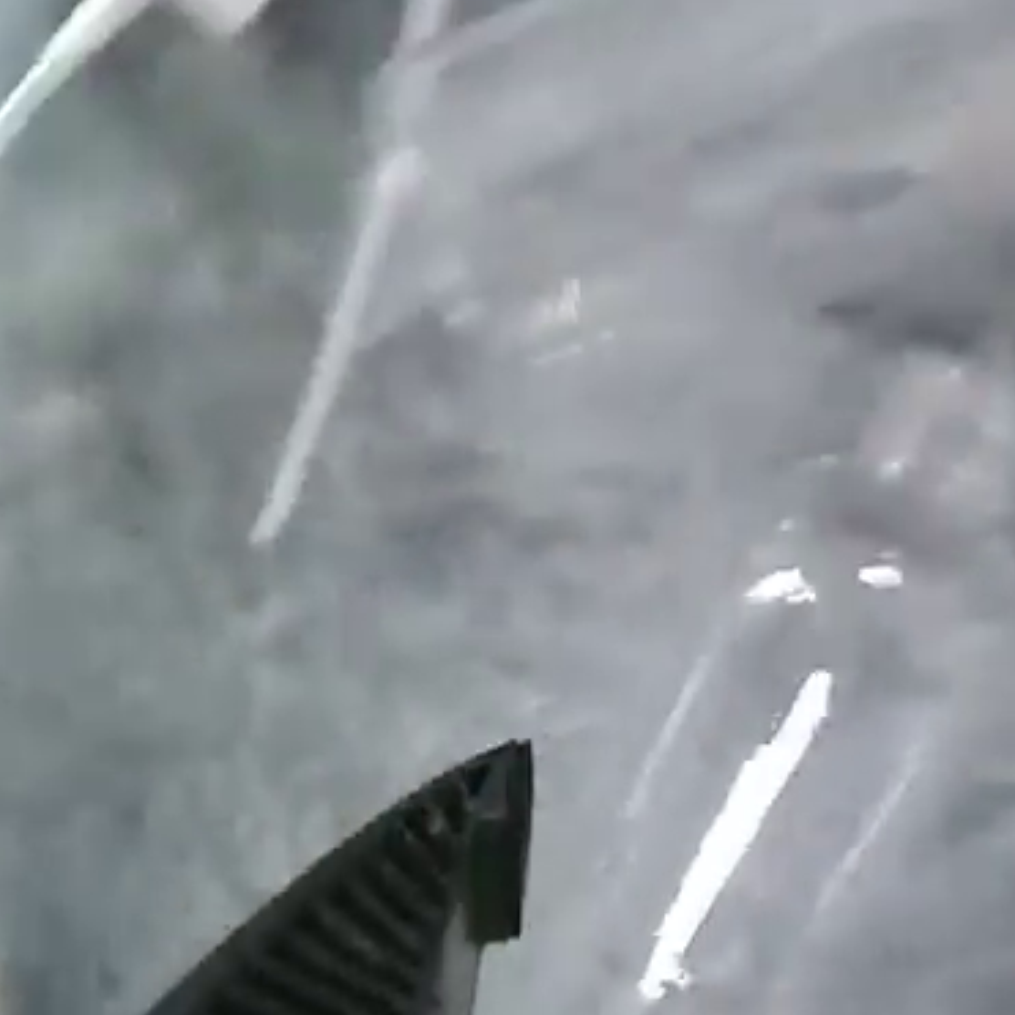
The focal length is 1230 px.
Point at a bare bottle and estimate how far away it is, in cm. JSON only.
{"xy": [778, 723], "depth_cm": 17.9}
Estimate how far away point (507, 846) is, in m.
0.12
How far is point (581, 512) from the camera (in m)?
0.17
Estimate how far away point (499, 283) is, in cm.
16.7
